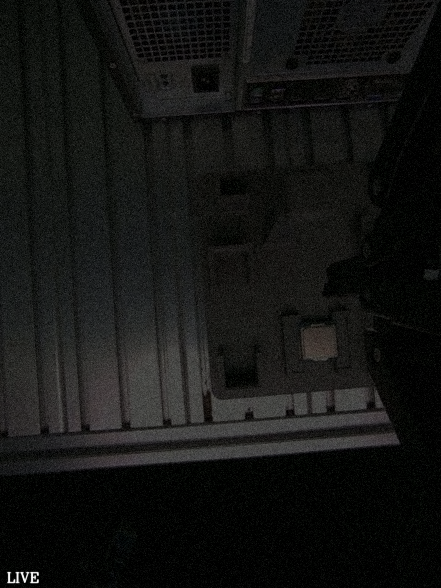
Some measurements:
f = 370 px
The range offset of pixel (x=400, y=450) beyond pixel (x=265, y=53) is 0.908 m.
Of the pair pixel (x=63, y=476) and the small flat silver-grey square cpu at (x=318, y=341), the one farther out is pixel (x=63, y=476).
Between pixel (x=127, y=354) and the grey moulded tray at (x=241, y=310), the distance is 0.119 m.
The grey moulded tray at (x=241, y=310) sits 0.349 m from the camera.
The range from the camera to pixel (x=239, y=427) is 0.353 m.
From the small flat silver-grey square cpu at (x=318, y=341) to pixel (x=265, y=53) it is 0.241 m.
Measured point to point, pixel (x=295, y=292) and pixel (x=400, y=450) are 1.097 m apart.
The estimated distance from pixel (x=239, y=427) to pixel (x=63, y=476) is 1.084 m.
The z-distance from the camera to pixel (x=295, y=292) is 0.350 m.
